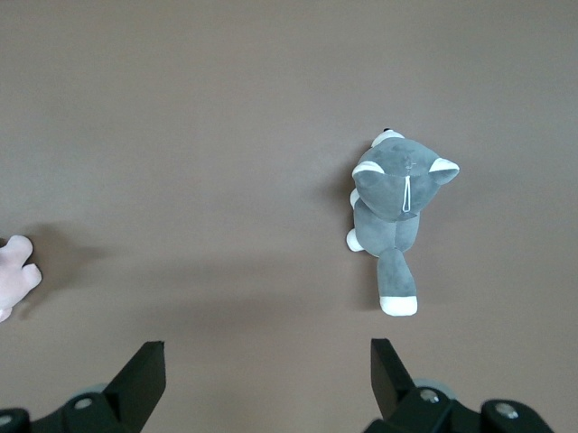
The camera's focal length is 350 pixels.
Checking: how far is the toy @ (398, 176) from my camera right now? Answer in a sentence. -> The camera is 45.2 centimetres from the toy @ (398, 176).
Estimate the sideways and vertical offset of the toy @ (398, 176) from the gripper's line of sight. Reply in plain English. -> Needs 15.2 centimetres right and 8.0 centimetres up to point at the toy @ (398, 176).
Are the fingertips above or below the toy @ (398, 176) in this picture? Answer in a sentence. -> The fingertips appear below the toy @ (398, 176) in the picture.
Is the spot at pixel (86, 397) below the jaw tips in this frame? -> Yes.
